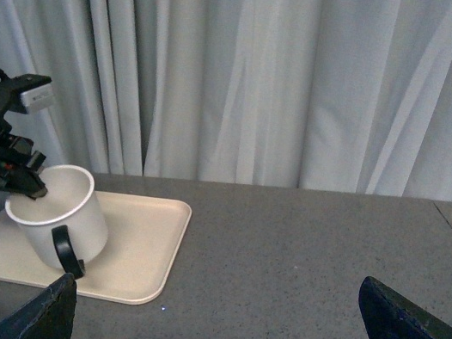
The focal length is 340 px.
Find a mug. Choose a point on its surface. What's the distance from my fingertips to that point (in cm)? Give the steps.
Where the fingertips would meet: pixel (217, 285), depth ≈ 10.0 cm
Mug: pixel (63, 224), depth ≈ 36.5 cm
Ahead = object depth - fingertip depth = 36.5 - 10.0 = 26.5 cm
Right of the fingertips ≈ -14.4 cm
Down from the fingertips ≈ -0.6 cm
Total distance = √(ahead² + right² + down²) = √(26.5² + (-14.4)² + (-0.6)²) = 30.2 cm
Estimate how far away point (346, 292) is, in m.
0.414
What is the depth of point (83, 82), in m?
0.582
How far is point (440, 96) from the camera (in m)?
0.488
